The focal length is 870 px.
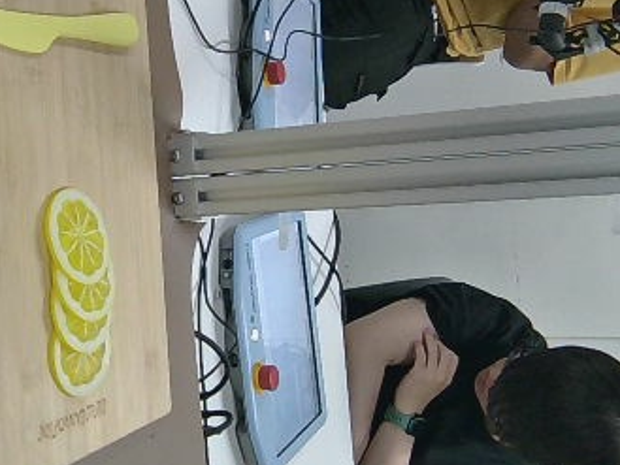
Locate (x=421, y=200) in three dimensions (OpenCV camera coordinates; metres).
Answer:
(0.074, -0.022, 0.604)

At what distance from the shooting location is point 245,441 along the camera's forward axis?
99.6cm

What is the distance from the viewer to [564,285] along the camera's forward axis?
248.2cm

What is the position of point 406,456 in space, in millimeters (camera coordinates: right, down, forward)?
(159, 377, 1510)

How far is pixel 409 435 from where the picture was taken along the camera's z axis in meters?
1.511

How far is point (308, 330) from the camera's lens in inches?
45.59

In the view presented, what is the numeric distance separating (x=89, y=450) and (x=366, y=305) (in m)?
1.147

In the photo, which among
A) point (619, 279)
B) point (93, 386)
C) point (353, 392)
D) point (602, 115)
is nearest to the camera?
point (93, 386)

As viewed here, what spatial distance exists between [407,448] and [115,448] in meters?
0.997

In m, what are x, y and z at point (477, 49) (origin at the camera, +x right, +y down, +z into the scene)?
(0.323, -0.356, 1.734)

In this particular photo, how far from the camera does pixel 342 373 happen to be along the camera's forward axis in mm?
1369

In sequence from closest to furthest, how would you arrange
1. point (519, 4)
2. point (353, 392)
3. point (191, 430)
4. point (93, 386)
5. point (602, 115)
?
point (93, 386), point (602, 115), point (191, 430), point (353, 392), point (519, 4)

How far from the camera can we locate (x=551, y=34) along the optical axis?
51.98 inches

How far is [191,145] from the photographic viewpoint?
65.2cm

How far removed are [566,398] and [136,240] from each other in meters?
0.976

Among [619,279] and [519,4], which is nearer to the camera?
[519,4]

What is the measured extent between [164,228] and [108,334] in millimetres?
119

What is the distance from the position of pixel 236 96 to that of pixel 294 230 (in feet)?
0.639

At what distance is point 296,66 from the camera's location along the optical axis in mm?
1166

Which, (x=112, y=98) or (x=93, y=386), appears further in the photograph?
(x=112, y=98)

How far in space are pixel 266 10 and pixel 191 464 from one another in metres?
0.601

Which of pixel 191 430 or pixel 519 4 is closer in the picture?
pixel 191 430

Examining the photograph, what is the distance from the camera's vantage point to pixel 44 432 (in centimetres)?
48.6
